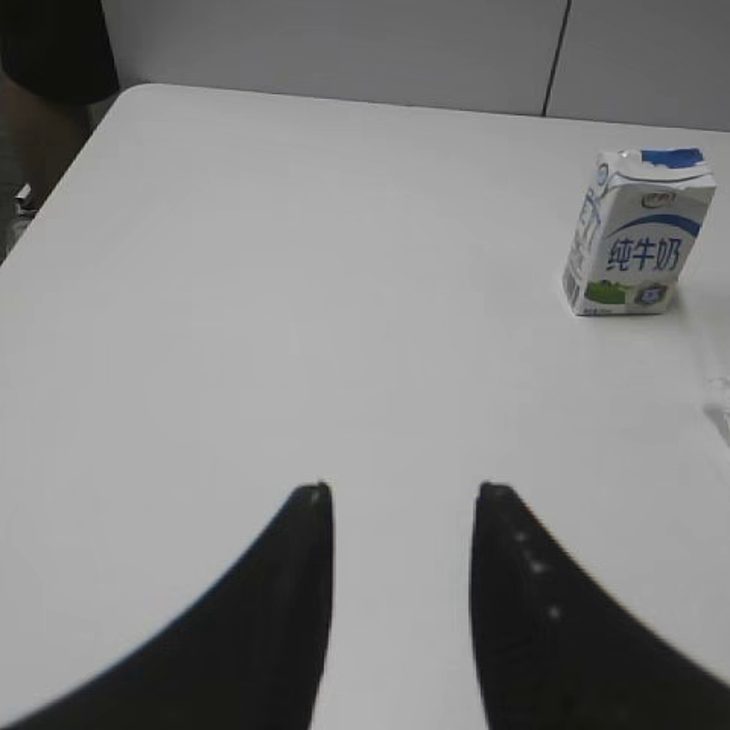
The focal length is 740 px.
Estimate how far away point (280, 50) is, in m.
0.684
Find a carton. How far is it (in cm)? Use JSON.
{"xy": [648, 196], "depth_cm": 45.0}
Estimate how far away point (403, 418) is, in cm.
44.9
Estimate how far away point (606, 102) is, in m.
0.697
